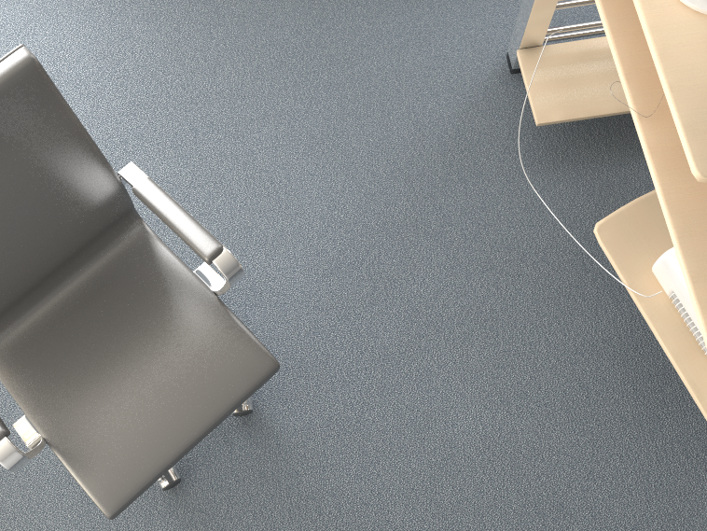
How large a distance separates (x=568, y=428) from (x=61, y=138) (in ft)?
4.97

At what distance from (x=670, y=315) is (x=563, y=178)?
2.02ft

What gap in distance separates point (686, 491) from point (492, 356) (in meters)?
0.61

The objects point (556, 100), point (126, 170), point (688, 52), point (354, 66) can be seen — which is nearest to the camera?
point (688, 52)

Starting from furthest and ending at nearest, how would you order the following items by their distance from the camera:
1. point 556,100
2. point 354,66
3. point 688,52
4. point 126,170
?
point 354,66 → point 556,100 → point 126,170 → point 688,52

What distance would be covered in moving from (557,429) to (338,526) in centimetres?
65

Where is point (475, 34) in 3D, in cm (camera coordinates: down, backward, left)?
(-75, -275, -40)

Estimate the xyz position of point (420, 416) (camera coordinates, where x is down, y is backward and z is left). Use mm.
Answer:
(419, -2295, -184)

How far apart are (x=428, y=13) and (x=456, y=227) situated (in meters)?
0.77

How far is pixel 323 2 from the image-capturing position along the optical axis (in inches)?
110

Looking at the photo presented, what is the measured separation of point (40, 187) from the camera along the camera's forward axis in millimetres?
1621

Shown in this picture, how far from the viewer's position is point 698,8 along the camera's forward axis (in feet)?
5.56

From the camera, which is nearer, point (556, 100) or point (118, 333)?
point (118, 333)

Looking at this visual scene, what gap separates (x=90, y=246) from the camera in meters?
1.88

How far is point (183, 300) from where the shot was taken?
1.85 m

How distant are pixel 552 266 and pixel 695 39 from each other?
0.90 metres

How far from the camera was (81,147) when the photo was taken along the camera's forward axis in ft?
5.38

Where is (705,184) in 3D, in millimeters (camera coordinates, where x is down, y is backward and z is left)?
(-165, -1739, -720)

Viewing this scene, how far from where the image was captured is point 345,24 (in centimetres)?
276

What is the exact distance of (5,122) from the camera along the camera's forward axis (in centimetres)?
150

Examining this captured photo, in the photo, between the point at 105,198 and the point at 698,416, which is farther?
the point at 698,416

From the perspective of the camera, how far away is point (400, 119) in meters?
2.63

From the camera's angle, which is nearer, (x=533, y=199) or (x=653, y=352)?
(x=653, y=352)
